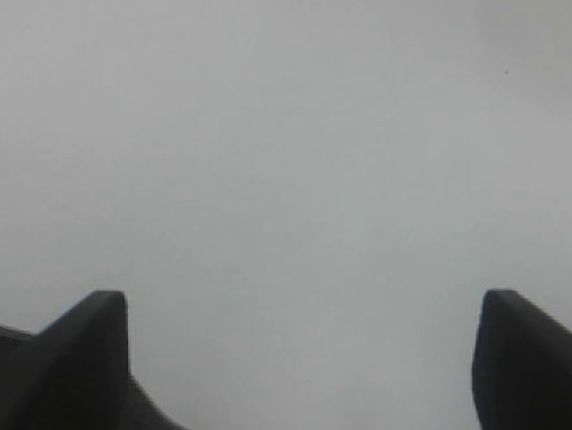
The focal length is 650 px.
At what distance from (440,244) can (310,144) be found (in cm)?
9.8

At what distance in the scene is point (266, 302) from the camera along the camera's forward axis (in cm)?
35.0

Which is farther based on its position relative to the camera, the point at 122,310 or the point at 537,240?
the point at 537,240

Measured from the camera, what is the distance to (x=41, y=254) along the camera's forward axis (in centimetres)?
35.7

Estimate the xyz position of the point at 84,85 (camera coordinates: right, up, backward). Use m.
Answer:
(-0.126, 0.081, -0.411)

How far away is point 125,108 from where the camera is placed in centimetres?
40.5

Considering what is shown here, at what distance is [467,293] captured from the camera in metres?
0.359

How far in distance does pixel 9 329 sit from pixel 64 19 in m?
0.214

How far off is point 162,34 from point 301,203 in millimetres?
157

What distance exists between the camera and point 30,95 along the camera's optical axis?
406mm

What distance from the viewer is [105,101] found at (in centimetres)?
40.7

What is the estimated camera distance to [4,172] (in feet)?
1.243

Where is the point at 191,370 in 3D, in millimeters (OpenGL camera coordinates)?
(-46, -76, -332)

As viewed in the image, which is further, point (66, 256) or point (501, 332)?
point (66, 256)

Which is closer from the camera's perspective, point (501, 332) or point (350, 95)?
point (501, 332)

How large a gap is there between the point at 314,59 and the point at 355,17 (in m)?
0.050

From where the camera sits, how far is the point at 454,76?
43.3 centimetres

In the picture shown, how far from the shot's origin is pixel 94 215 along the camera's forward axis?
0.369 m

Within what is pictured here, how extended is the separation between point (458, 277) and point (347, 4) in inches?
8.44

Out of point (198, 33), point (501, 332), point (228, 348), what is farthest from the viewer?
point (198, 33)

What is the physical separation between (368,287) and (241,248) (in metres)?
0.073

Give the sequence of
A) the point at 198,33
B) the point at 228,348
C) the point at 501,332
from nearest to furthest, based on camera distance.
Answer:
the point at 501,332
the point at 228,348
the point at 198,33

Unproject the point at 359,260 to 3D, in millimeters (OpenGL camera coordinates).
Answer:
(41, -25, -365)
